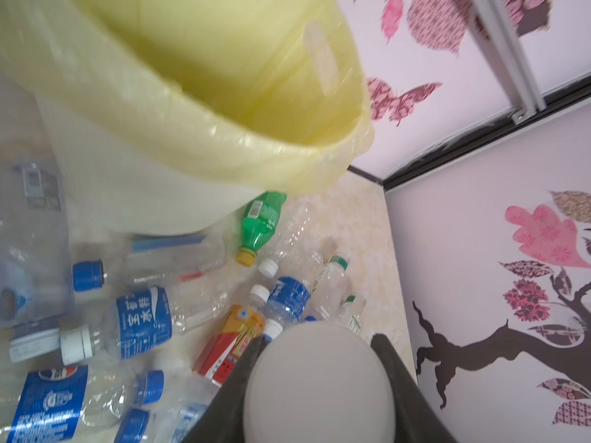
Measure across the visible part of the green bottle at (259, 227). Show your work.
Real size ≈ 5.6 cm
Opposite edges: (241, 221), (274, 232)
Size in pixels = √((274 - 241)² + (232 - 221)²) = 35 px
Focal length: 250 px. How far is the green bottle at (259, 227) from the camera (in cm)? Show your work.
Depth = focal length × real size / size in pixels = 250 × 5.6 / 35 = 40.0 cm
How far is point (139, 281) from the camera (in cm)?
28.9
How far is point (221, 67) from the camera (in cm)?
35.9
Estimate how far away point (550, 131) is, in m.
0.58
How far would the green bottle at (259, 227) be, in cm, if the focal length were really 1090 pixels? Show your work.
Depth = focal length × real size / size in pixels = 1090 × 5.6 / 35 = 174.4 cm
